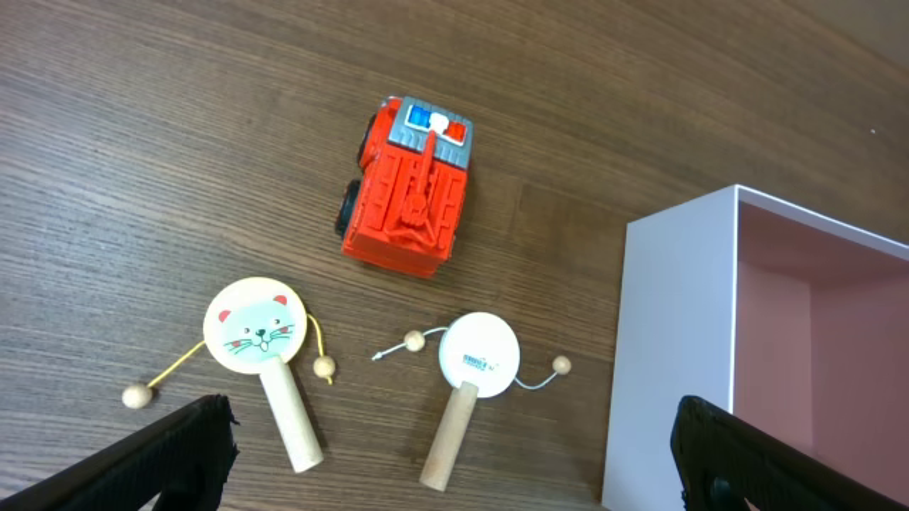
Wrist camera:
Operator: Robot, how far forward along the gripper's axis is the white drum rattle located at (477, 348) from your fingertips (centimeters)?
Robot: Around 15.0cm forward.
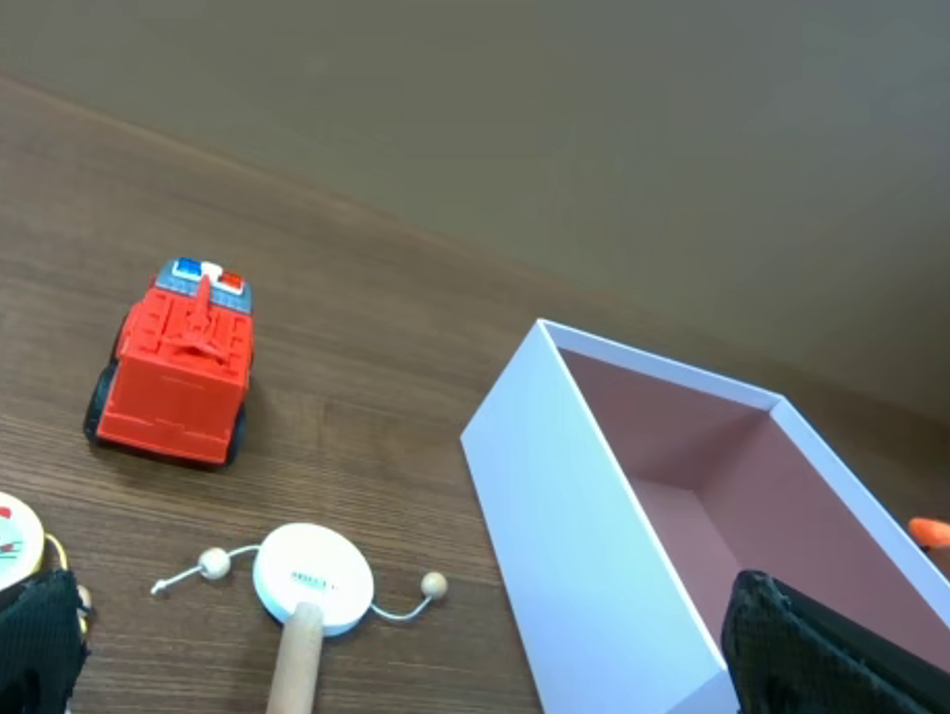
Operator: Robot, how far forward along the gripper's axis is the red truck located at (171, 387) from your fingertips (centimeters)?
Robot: Around 14.9cm forward.
